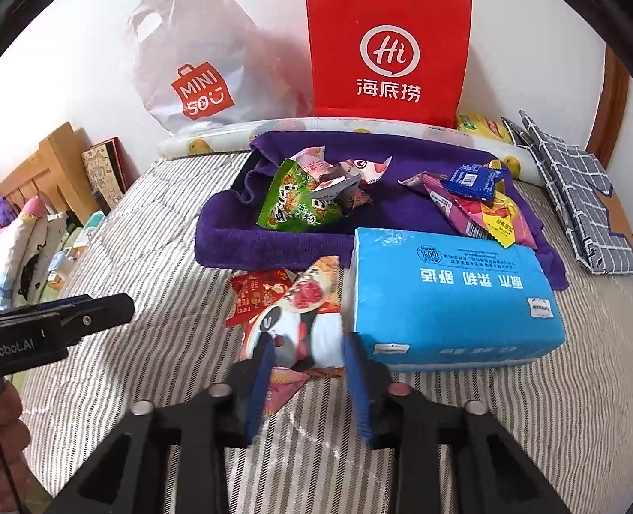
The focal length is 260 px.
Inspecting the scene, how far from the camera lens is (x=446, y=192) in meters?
0.212

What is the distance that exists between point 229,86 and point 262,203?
0.695ft

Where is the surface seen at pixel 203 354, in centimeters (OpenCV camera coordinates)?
(-8.6, 7.4, 17.7)

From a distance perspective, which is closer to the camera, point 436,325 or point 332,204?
point 436,325

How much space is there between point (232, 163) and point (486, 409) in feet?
1.299

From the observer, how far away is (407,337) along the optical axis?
0.408ft

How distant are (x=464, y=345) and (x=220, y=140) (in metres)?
0.395

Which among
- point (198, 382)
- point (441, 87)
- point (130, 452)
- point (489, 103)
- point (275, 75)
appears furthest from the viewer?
point (489, 103)

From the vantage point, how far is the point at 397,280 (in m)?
0.144

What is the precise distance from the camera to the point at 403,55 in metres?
0.278

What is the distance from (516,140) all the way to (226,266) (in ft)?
1.738

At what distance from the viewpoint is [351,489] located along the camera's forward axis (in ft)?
0.372

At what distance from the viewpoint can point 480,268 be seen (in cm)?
14.6

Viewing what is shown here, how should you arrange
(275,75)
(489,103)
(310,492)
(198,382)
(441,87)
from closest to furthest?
(310,492)
(198,382)
(441,87)
(275,75)
(489,103)

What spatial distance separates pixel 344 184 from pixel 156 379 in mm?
200

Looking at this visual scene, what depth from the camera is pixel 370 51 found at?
0.284 m

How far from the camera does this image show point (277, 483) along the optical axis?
0.383 ft

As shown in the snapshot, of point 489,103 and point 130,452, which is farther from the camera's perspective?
point 489,103

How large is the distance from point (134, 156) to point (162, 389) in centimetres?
71.1

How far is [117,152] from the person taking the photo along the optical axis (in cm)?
56.5

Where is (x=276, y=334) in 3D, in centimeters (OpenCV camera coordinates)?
(-1.9, 3.8, 12.4)

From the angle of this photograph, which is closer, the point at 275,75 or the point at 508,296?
the point at 508,296

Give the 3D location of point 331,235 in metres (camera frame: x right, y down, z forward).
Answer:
(0.011, -0.016, 0.200)
